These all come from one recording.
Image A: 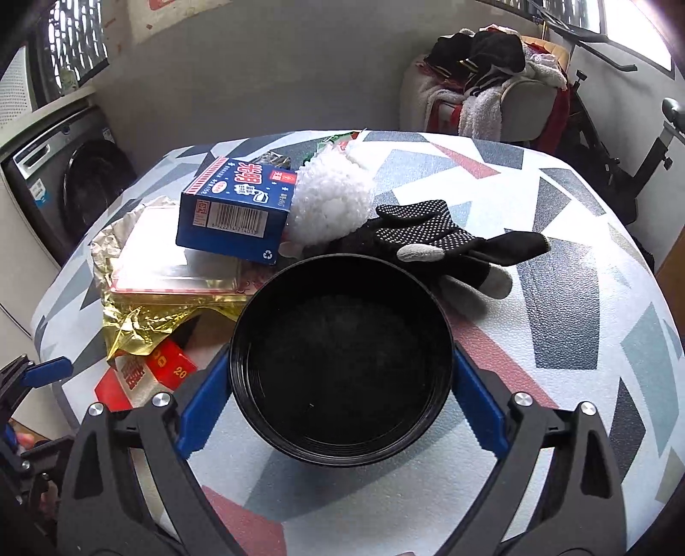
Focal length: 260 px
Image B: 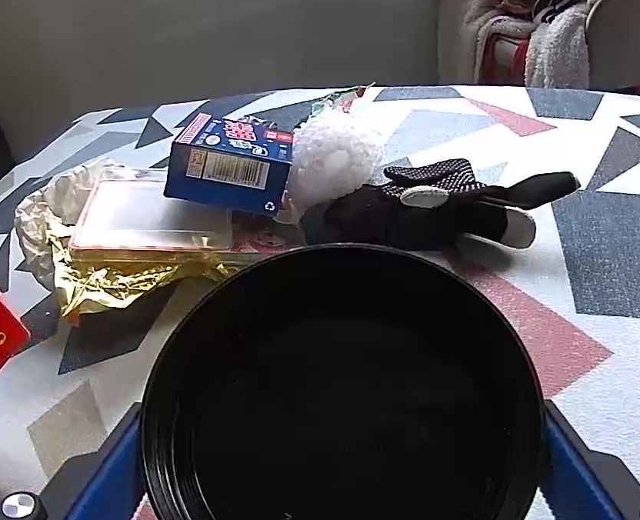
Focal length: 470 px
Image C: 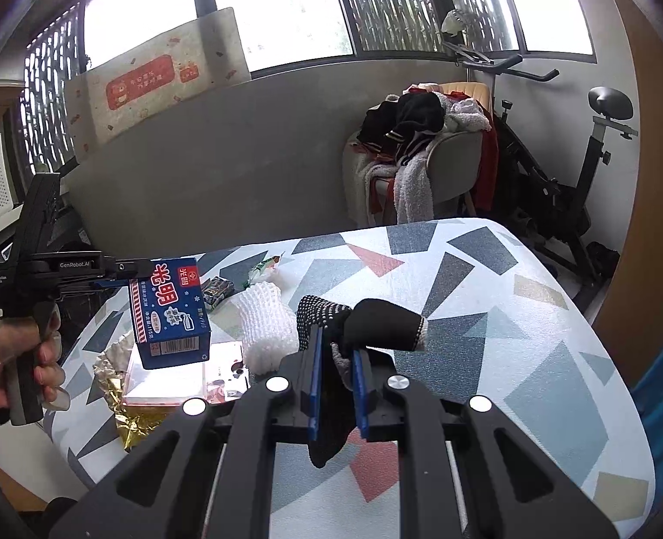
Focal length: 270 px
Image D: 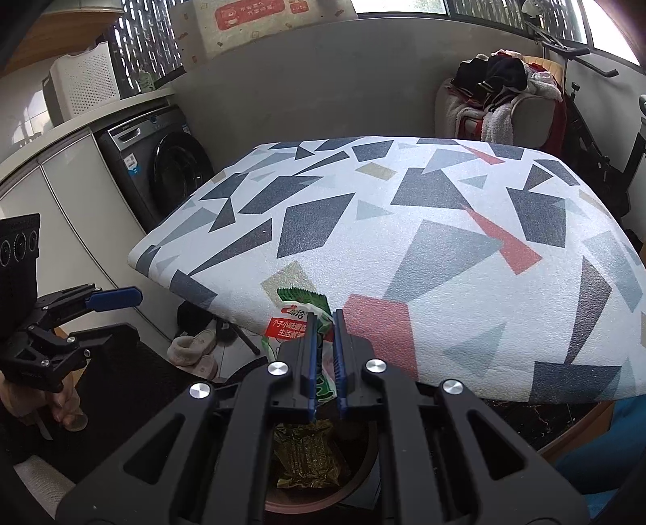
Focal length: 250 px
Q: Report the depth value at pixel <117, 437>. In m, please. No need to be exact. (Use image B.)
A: Roughly 0.10 m.
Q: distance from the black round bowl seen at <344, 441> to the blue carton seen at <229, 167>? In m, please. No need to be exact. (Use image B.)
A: Roughly 0.21 m.
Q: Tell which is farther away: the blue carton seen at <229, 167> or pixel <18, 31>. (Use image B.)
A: Pixel <18, 31>.
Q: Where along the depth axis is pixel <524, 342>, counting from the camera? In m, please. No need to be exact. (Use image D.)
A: Roughly 0.15 m.
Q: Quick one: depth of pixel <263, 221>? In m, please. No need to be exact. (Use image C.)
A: Roughly 1.25 m.
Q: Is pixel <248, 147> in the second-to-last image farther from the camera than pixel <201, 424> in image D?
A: Yes.
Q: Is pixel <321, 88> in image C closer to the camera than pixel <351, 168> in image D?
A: No.
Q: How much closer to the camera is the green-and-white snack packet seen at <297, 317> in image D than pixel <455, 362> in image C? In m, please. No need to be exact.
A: 0.10 m.
